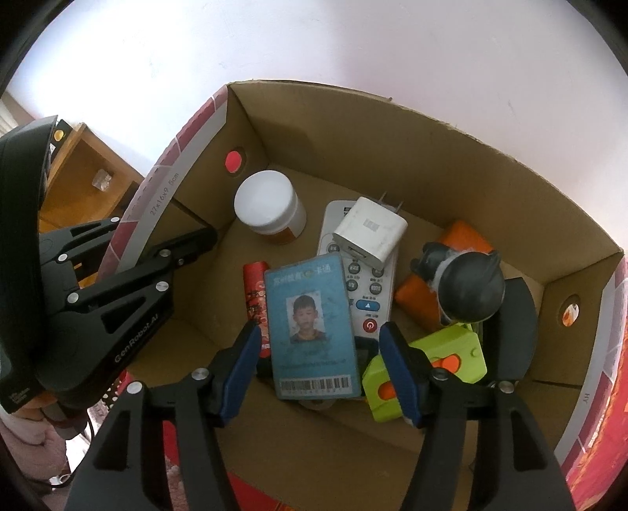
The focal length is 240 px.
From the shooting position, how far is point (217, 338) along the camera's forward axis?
0.630 feet

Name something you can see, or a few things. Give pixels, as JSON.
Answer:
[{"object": "orange block", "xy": [431, 299]}, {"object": "red tube", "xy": [255, 299]}, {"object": "cardboard box", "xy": [392, 157]}, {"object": "white remote", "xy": [362, 283]}]

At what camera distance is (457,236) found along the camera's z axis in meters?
0.154

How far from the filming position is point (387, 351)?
0.334 feet

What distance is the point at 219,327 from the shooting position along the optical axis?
7.65 inches

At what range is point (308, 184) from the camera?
21.1 cm

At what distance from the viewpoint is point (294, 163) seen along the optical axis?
208mm

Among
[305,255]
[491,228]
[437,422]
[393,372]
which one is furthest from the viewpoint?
[305,255]

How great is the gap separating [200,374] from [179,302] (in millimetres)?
138

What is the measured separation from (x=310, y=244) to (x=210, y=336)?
4.76 inches

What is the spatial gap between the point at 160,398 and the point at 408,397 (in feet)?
0.290

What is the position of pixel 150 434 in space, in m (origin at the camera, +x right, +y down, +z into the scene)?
(-0.052, 0.054, 0.047)

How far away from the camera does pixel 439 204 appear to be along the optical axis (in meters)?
0.160

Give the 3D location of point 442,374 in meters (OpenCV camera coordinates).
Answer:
(0.046, 0.041, 0.073)

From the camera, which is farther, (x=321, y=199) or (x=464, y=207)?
(x=321, y=199)

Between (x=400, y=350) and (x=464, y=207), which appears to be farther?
(x=464, y=207)

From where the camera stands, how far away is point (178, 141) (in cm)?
12.5

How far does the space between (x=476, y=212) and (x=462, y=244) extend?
0.026 meters
